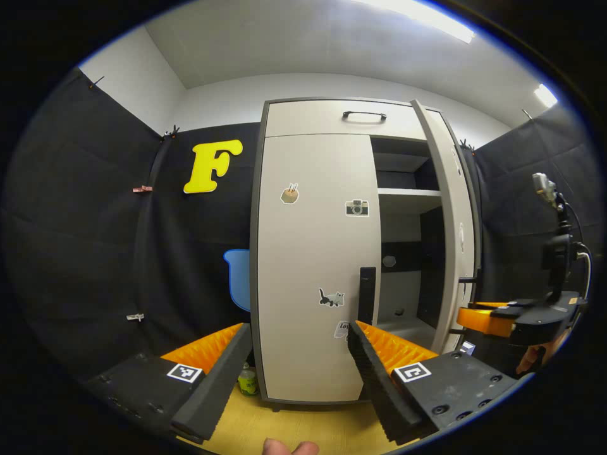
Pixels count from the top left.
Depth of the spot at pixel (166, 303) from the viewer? 74.3 cm
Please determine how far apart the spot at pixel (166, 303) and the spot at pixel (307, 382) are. 77.4 cm
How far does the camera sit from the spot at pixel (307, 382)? 35.1 cm
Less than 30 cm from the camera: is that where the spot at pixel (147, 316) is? no
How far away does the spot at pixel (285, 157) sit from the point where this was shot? 43.3 cm
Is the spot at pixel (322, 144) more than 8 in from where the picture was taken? yes
